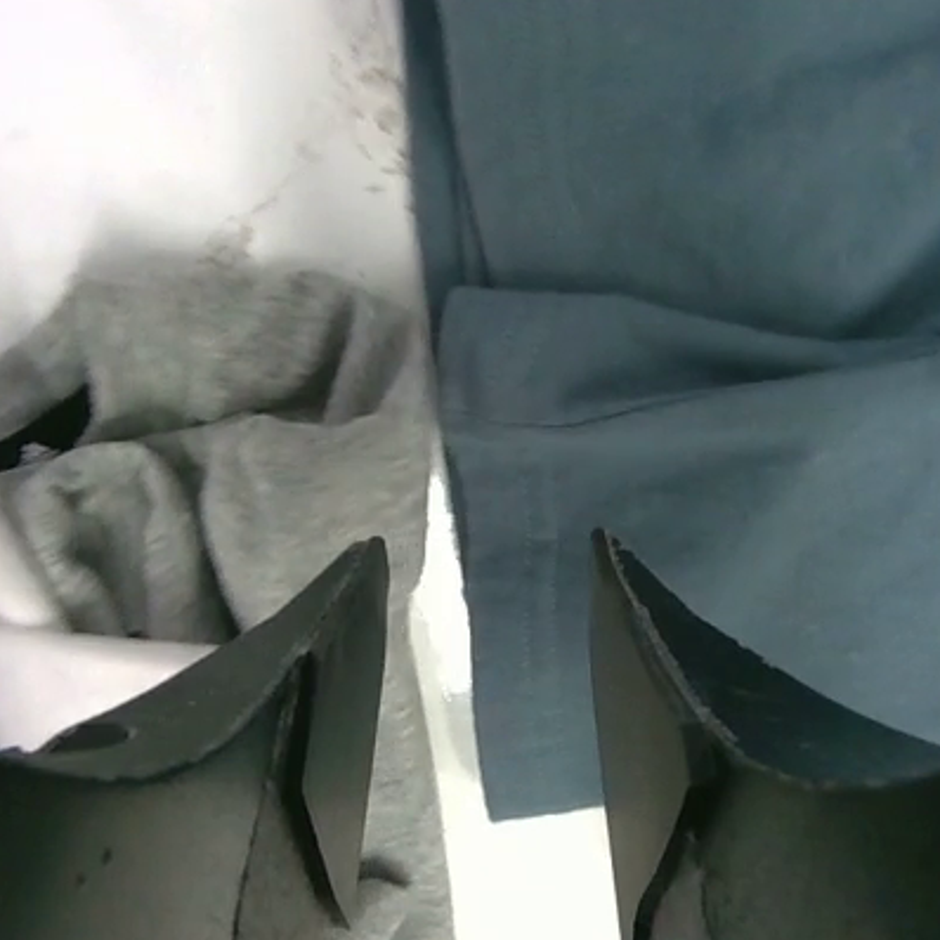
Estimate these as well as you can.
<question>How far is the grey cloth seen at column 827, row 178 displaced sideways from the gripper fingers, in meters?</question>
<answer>Best guess: 0.073 m right.</answer>
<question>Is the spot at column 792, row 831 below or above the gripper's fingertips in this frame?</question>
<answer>In the frame, the spot at column 792, row 831 is below the gripper's fingertips.</answer>
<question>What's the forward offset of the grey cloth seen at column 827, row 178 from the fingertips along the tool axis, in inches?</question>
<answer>Close to 3.4 in.</answer>
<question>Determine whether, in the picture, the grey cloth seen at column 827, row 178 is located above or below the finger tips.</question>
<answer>In the picture, the grey cloth seen at column 827, row 178 is above the finger tips.</answer>
